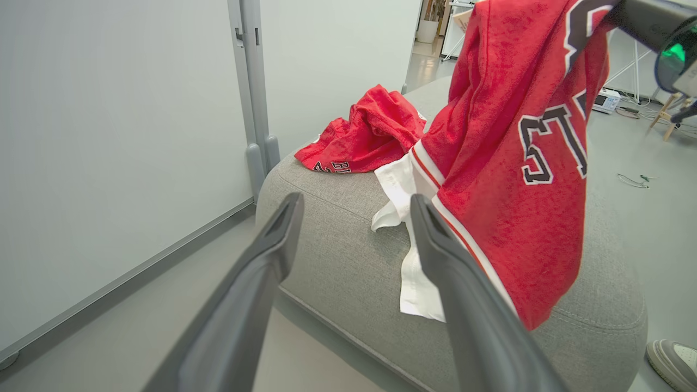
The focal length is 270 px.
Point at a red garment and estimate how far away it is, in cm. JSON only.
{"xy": [365, 136], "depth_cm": 38.6}
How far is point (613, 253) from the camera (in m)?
0.308
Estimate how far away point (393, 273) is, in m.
0.329
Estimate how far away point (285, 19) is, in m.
0.647
